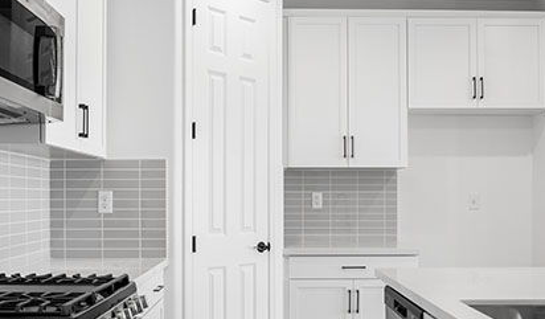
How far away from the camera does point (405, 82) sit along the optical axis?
4.42 metres

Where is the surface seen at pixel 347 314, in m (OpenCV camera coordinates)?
(0.48, 0.99, 4.16)

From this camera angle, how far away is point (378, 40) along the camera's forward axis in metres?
4.43

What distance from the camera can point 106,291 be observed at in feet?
6.59

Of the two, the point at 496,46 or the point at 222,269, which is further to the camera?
the point at 496,46

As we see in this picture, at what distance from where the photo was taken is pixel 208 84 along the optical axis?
3547mm

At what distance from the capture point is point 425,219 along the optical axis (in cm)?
476

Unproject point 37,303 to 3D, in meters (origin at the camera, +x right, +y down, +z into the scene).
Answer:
(-0.61, 0.38, 1.69)

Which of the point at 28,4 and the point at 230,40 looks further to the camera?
the point at 230,40

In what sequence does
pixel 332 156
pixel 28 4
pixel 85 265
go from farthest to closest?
pixel 332 156 → pixel 85 265 → pixel 28 4

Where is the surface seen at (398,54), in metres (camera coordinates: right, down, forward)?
(0.85, -0.69, 4.44)

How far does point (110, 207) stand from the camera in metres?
3.35

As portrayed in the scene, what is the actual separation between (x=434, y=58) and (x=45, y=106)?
9.94 ft

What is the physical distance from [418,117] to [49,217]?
2720 mm

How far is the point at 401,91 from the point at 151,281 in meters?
2.31

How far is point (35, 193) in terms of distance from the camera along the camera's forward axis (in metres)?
3.12

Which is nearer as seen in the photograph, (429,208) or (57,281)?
(57,281)

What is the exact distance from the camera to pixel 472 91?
4468 millimetres

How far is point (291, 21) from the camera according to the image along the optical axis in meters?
4.38

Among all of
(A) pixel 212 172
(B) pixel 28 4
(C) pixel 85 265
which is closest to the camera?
(B) pixel 28 4

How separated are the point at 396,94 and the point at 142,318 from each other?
251 cm

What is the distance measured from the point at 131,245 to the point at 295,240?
1.57 m

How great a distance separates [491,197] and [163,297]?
8.81 feet
